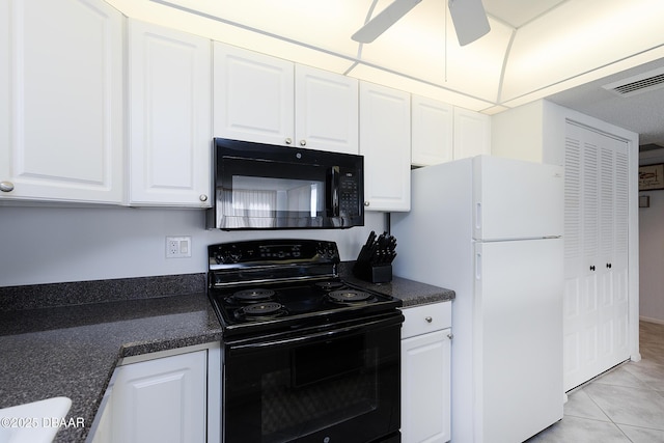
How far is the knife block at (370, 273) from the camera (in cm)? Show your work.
Edge pixels: (353, 272), (392, 274)
Actual span ≈ 24.9 cm
Span in pixels = √((392 - 353)² + (274 - 272)²) = 39 px
Focal length ≈ 310 px
Distance from the camera = focal length · actual span / span in pixels = 310 · 24.9 / 39 = 197.9 cm
